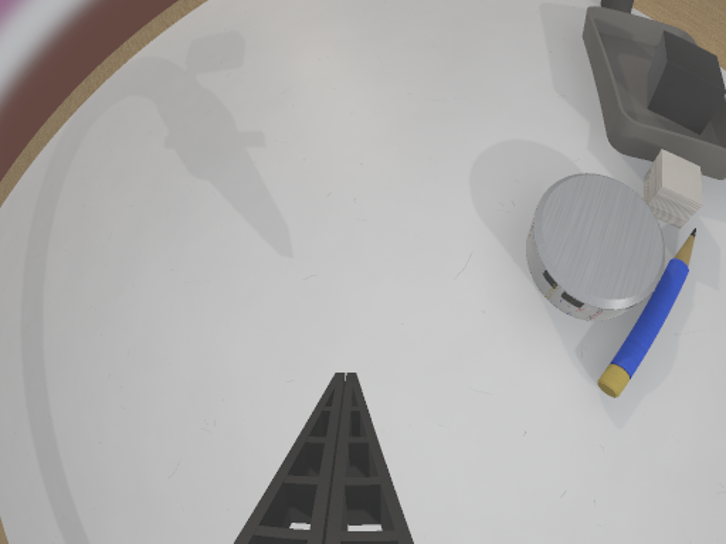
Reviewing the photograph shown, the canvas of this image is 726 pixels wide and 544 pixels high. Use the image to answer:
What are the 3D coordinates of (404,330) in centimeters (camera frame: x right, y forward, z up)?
(2.5, 21.1, -3.5)

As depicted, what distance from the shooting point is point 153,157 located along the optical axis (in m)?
0.35

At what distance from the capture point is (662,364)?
16.0 centimetres

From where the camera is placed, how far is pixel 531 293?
0.20m

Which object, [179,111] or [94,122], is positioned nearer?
[179,111]

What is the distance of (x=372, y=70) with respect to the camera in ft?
0.99

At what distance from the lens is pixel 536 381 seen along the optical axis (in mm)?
181

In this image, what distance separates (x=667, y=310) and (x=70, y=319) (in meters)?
0.52

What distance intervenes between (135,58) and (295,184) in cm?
57.4

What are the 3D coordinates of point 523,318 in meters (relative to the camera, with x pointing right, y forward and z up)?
(0.094, 0.195, -0.027)

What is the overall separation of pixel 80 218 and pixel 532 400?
20.07 inches

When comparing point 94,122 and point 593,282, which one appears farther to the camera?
point 94,122

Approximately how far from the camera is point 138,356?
255mm

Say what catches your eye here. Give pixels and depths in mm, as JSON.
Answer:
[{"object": "tray", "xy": [631, 77], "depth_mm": 230}, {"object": "marker", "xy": [648, 323], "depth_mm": 158}, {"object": "block", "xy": [672, 189], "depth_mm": 162}, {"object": "can", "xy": [594, 247], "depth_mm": 164}]

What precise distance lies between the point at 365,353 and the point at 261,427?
0.08m

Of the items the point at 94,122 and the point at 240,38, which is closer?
the point at 240,38

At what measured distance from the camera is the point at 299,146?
28.7 centimetres

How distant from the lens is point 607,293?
15.4 cm
